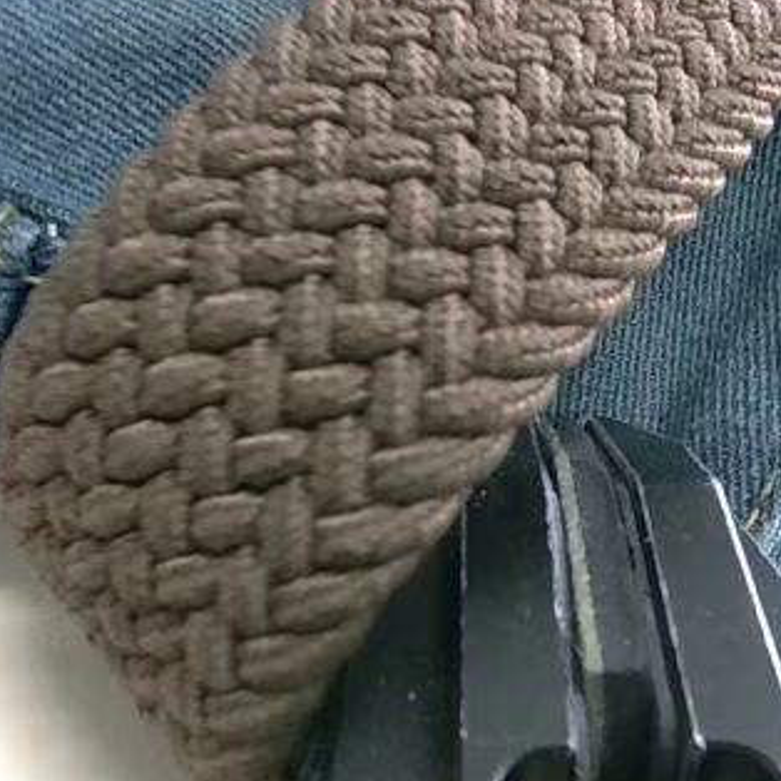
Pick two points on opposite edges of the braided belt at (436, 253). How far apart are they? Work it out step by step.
Actual span ≈ 3.3 cm
Edges: (209, 80), (579, 362)
Span in the image = √((579 - 209)² + (362 - 80)²) = 465 px
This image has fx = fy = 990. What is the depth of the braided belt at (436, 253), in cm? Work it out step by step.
Depth = focal length · actual span / span in the image = 990 · 3.3 / 465 = 7.0 cm
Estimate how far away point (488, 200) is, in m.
0.066
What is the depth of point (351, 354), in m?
0.063
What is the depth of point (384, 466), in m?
0.062
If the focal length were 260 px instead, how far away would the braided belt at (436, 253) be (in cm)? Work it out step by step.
Depth = focal length · actual span / span in the image = 260 · 3.3 / 465 = 1.8 cm
